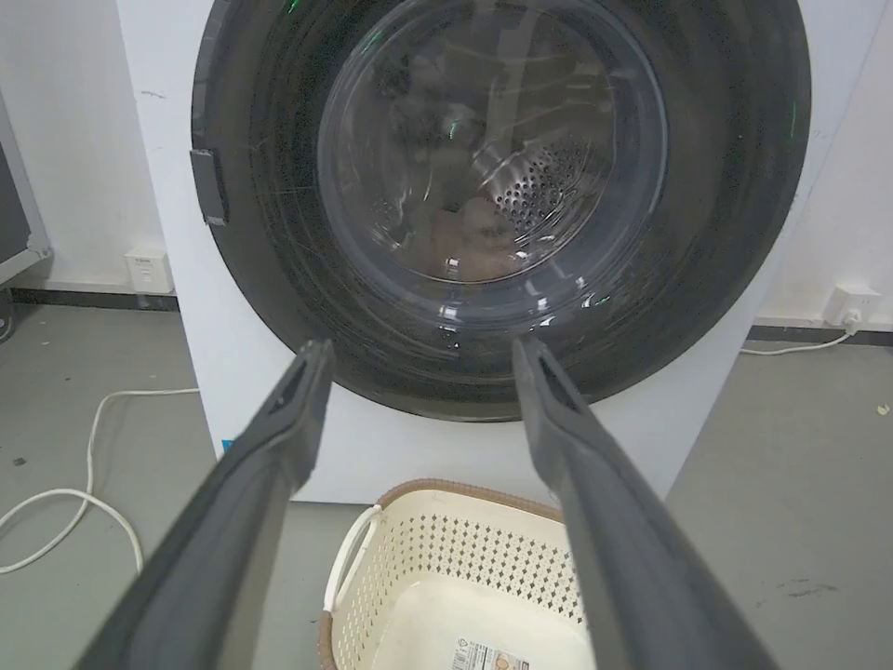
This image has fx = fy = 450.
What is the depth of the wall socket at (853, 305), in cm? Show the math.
Physical size ≈ 11.1 cm
Edge pixels: (827, 305), (877, 305)
Size in pixels = 877 − 827 = 50 px
Distance from the camera = focal length × physical size / size in pixels = 450 × 11.1 / 50 = 99.9 cm
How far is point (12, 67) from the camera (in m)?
0.84
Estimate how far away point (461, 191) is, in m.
0.45
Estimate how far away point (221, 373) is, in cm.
51.5
